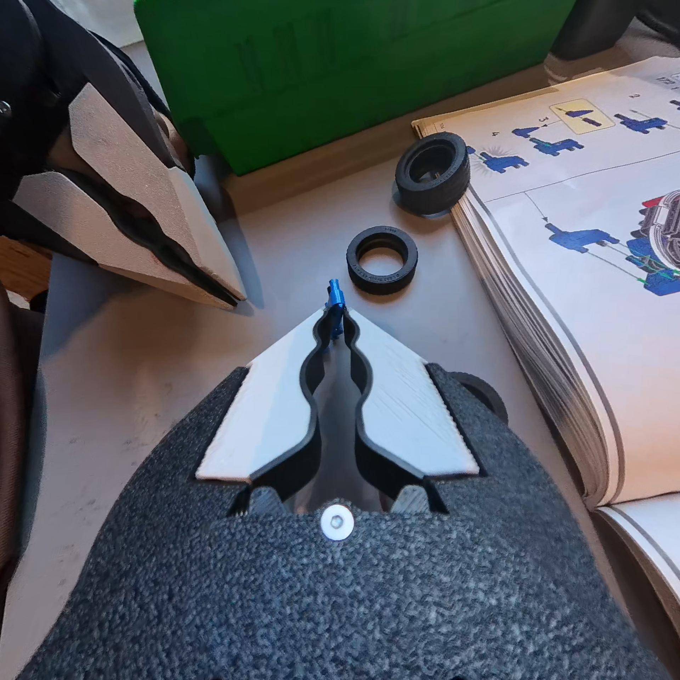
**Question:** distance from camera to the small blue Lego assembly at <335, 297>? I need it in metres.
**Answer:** I'd say 0.147 m.

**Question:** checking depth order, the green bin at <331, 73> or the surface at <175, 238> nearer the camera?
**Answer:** The surface at <175, 238>.

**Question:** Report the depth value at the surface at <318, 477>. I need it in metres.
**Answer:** Maybe 0.147 m.

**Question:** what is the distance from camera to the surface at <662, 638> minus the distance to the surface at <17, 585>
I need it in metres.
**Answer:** Roughly -0.035 m.

